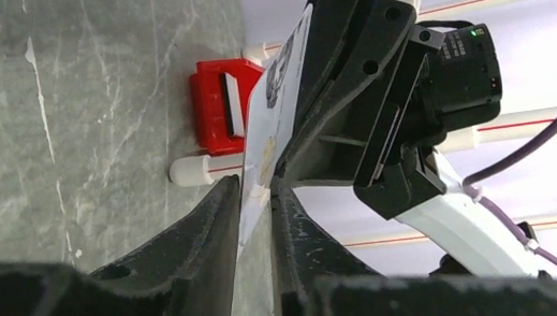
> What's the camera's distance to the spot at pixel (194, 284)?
0.068m.
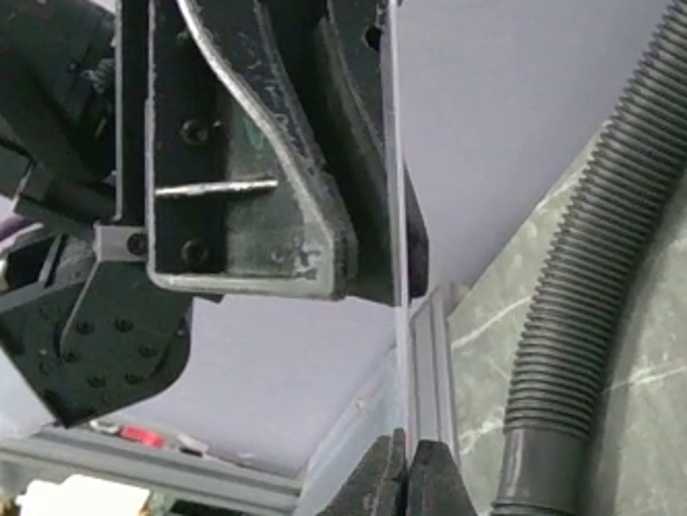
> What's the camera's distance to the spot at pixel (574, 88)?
0.560m.
